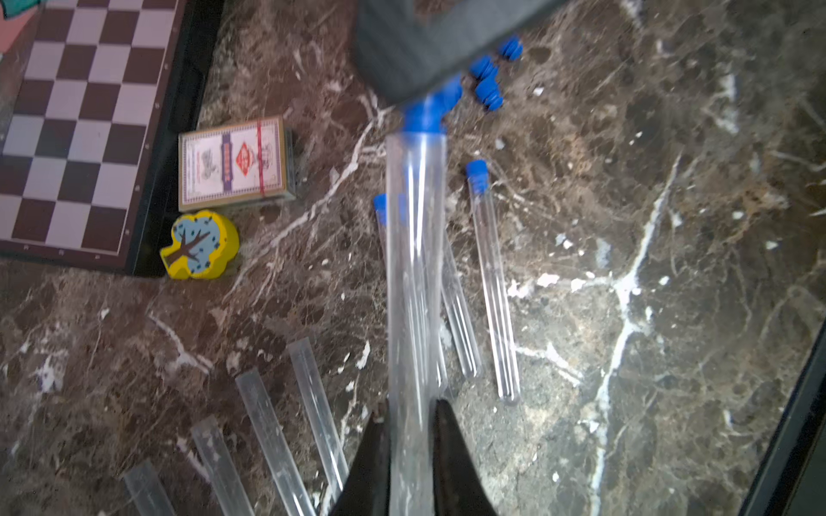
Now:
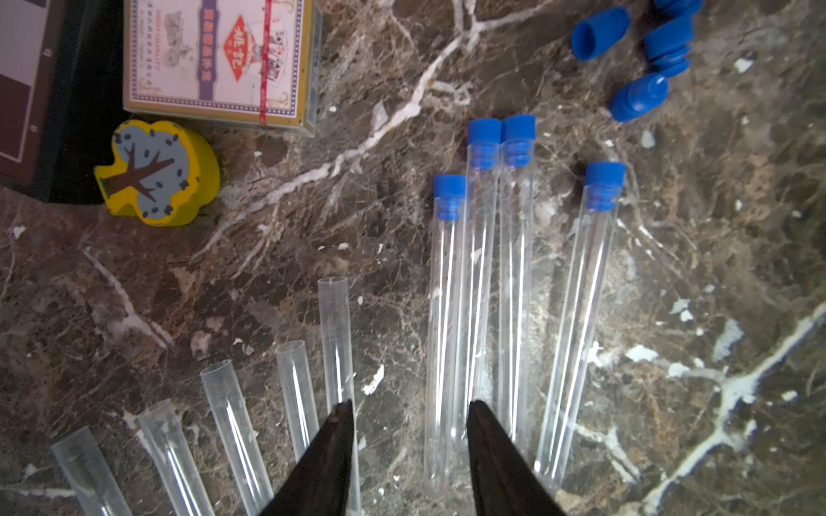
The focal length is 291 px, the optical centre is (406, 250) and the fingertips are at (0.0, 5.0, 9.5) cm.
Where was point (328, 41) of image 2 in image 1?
[296, 144]
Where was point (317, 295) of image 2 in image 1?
[312, 301]
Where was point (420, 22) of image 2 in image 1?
[348, 119]
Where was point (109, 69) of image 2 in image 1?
[168, 195]
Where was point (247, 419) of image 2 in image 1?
[273, 415]
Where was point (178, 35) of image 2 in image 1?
[209, 161]
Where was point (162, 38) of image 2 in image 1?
[200, 165]
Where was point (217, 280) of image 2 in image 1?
[242, 310]
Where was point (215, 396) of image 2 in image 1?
[249, 402]
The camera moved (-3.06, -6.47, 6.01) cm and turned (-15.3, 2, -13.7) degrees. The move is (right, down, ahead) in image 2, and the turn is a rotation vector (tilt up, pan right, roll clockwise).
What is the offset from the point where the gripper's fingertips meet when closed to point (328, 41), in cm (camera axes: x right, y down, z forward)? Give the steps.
Same point in image 1: (296, 144)
Lens distortion: small
Without the rotation = (296, 144) rotated by (15.3, -2, 13.7) degrees = (309, 11)
Parallax in y = 11 - 41 = -30 px
Pixels from centre = 11 - 250 = -239 px
Depth = (focal length * move down - pixels from centre * move ahead) / parallax = (291 * (-6.47) - (-239) * 6.01) / (-30) = (-1882.77 - (-1436.39)) / (-30) = -446.38 / (-30) = 14.9 cm
Right of the camera ≈ -4.0 cm
Down from the camera ≈ -10.0 cm
From the fingertips = (right, down, depth) - fingertips = (-4.0, -10.0, 14.9) - (0.0, 5.0, 9.5) = (-4.0, -15.0, 5.4) cm
Would the fingertips close on that exact spot? no
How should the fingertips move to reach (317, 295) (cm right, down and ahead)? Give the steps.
Same point in image 1: (312, 301)
Lens distortion: small
Without the rotation = (312, 301) rotated by (15.3, -2, 13.7) degrees = (301, 198)
Parallax in y = 198 - 295 = -97 px
Pixels from centre = 198 - 250 = -52 px
Depth = (focal length * move down - pixels from centre * move ahead) / parallax = (291 * (-6.47) - (-52) * 6.01) / (-97) = (-1882.77 - (-312.52)) / (-97) = -1570.25 / (-97) = 16.2 cm
Right of the camera ≈ -5.0 cm
Down from the camera ≈ 2.3 cm
From the fingertips = (right, down, depth) - fingertips = (-5.0, 2.3, 16.2) - (0.0, 5.0, 9.5) = (-5.0, -2.7, 6.7) cm
Would the fingertips close on that exact spot? no
